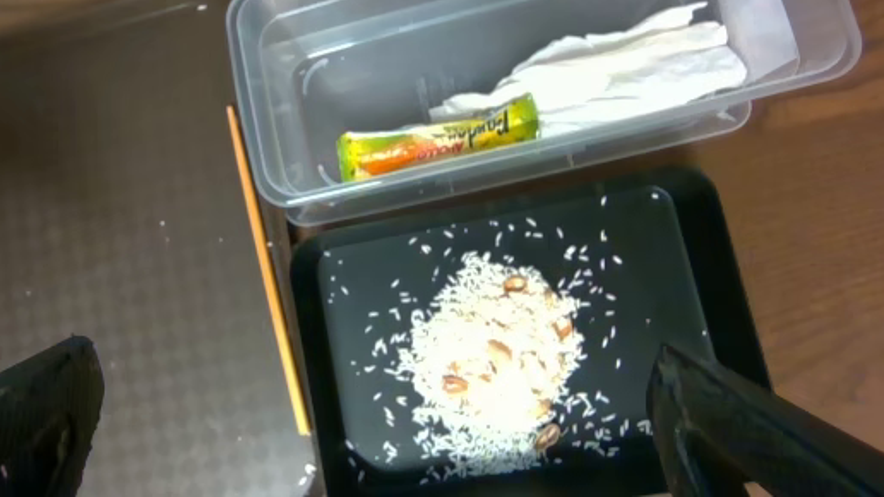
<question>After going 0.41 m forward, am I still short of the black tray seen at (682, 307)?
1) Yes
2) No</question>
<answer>2)</answer>
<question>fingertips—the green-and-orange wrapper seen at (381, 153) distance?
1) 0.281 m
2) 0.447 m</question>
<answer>1)</answer>
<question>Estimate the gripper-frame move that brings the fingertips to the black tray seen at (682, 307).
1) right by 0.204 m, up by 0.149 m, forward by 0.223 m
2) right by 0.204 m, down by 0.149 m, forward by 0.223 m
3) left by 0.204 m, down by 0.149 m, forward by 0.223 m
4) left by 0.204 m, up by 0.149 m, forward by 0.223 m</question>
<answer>2)</answer>
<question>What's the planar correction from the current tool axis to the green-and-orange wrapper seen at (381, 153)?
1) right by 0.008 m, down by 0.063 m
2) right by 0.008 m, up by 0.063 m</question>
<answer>1)</answer>
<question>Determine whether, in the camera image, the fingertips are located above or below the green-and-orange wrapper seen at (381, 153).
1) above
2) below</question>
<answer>2)</answer>
